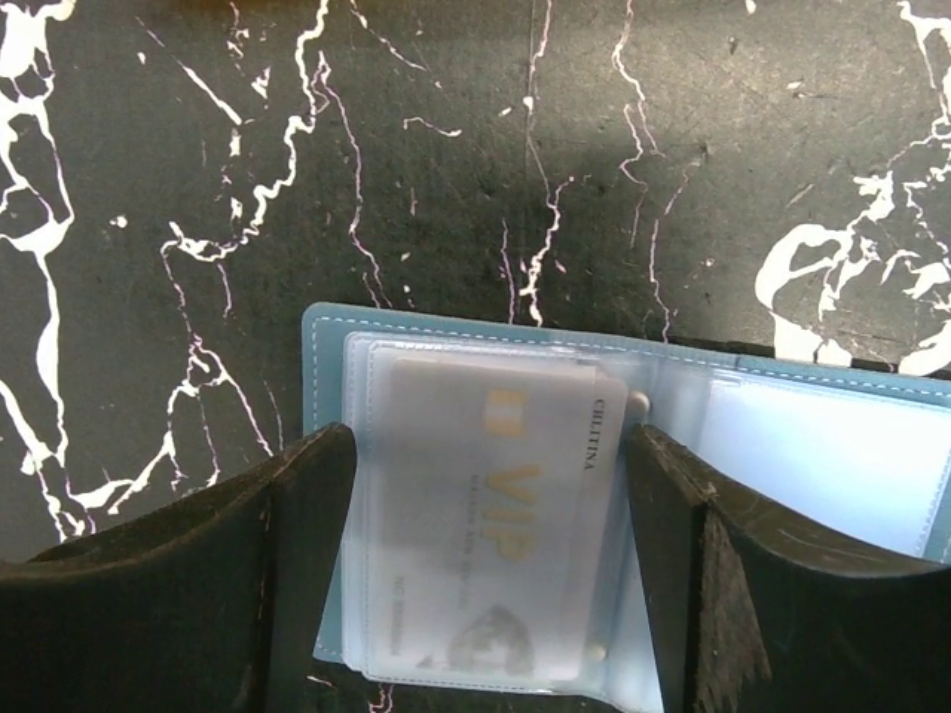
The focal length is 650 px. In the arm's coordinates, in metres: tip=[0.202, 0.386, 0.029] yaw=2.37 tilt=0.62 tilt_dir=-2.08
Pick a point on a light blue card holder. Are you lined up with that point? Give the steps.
Light blue card holder: at (858, 444)
Spot straight below the gripper: (489, 432)
Offset right in the image ≈ 0.084 m
Offset up in the image ≈ 0.000 m
Image right, in the arm's axes = (cos(yaw), sin(yaw)) = (cos(2.37), sin(2.37)) = (-0.717, 0.697)
Image up, in the arm's axes = (-sin(yaw), cos(yaw)) = (-0.697, -0.717)
Move = offset right × image right + offset up × image up = 0.084 × (-0.717, 0.697) + 0.000 × (-0.697, -0.717) = (-0.060, 0.059) m
Target = tip + move = (0.202, 0.386) + (-0.060, 0.059) = (0.142, 0.445) m
Distance to move = √((-0.060)² + 0.059²) = 0.084 m
Lined up (within 0.02 m)? 0.084 ≥ 0.02, so no
